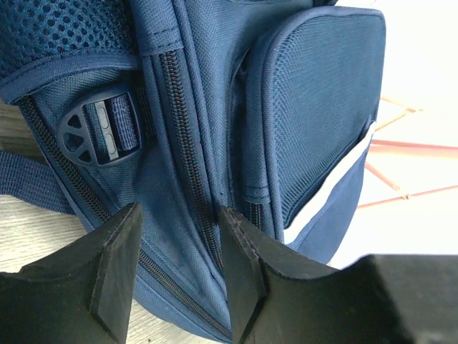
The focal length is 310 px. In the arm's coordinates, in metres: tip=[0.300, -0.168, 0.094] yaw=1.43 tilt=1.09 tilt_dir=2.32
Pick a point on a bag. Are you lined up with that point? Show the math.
Bag: pixel (196, 102)
Where the gripper would land if it went straight down: (177, 210)
Offset right in the picture ≈ -0.010 m (as if seen from straight overhead; perspective puts the point's pixel right of the landing spot)
Offset up in the picture ≈ 0.050 m
Picture right, in the arm's axes = (cos(yaw), sin(yaw)) = (cos(1.43), sin(1.43)) = (0.140, 0.990)
Picture up, in the arm's axes = (-sin(yaw), cos(yaw)) = (-0.990, 0.140)
Move = offset right × picture right + offset up × picture up = -0.010 × (0.140, 0.990) + 0.050 × (-0.990, 0.140) = (-0.051, -0.003) m
Target = tip + move = (0.300, -0.168) + (-0.051, -0.003) = (0.249, -0.171) m
Distance to move = √((-0.051)² + (-0.003)²) = 0.051 m
Lined up (within 0.02 m)? 0.051 ≥ 0.02, so no
